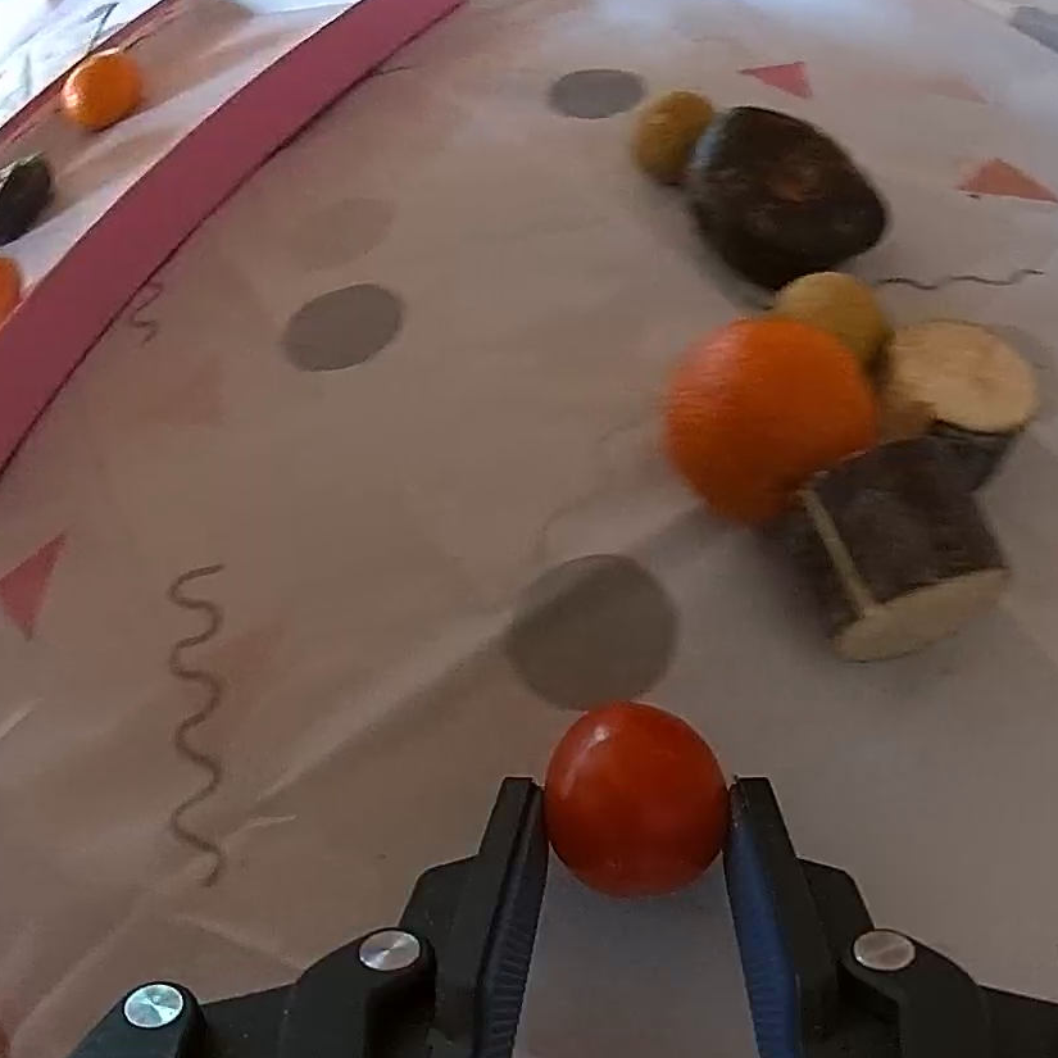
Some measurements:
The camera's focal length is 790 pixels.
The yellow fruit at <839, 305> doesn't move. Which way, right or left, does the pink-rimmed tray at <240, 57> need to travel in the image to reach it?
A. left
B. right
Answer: B
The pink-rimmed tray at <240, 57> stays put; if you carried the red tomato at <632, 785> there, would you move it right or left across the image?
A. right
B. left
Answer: B
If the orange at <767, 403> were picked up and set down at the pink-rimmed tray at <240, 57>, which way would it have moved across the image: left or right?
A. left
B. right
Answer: A
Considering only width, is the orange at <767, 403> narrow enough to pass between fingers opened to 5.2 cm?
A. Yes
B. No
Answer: A
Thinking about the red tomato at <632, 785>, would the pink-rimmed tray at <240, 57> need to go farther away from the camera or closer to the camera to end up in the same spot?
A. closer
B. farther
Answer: A
